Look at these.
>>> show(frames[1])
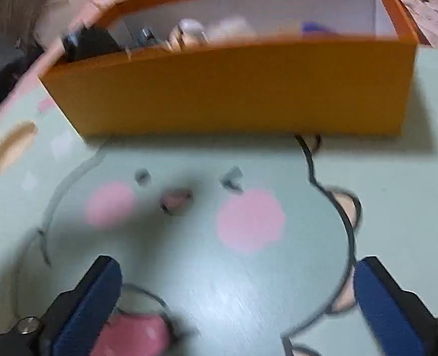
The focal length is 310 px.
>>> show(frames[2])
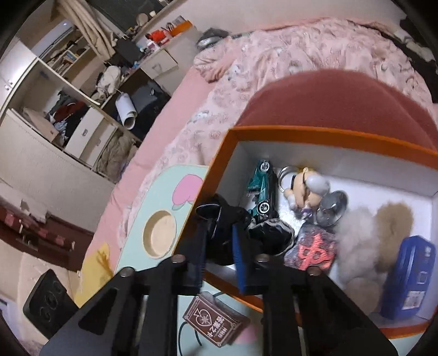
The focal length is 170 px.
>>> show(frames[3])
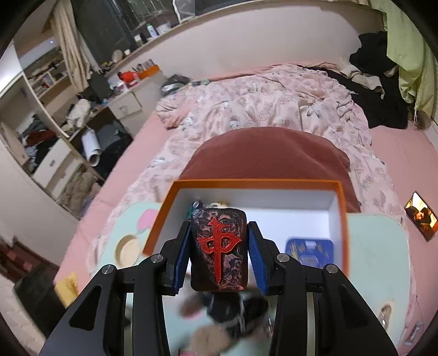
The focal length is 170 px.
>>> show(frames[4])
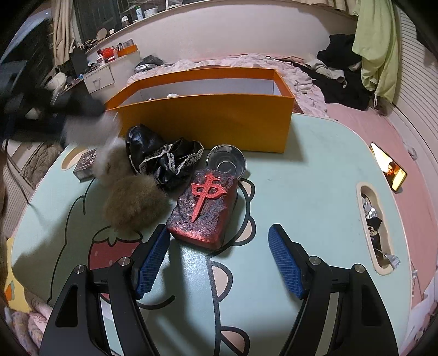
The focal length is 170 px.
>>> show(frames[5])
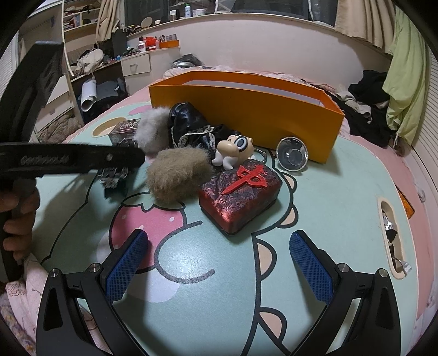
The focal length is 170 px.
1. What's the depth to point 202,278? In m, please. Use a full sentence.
Point 202,278 is at a depth of 0.095 m.
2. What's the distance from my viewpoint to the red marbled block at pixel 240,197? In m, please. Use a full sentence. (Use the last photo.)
The depth of the red marbled block at pixel 240,197 is 0.109 m.
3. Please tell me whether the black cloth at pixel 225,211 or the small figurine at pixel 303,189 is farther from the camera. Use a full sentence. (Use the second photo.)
Looking at the black cloth at pixel 225,211 and the small figurine at pixel 303,189, the one further back is the small figurine.
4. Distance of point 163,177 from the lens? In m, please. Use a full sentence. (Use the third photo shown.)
The depth of point 163,177 is 0.526 m.
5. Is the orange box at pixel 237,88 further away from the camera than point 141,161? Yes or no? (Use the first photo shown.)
no
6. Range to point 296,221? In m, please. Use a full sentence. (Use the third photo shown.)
Along the camera's viewing axis, point 296,221 is 0.218 m out.
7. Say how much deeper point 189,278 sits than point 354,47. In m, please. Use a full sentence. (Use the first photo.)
The range offset of point 189,278 beyond point 354,47 is 0.028 m.
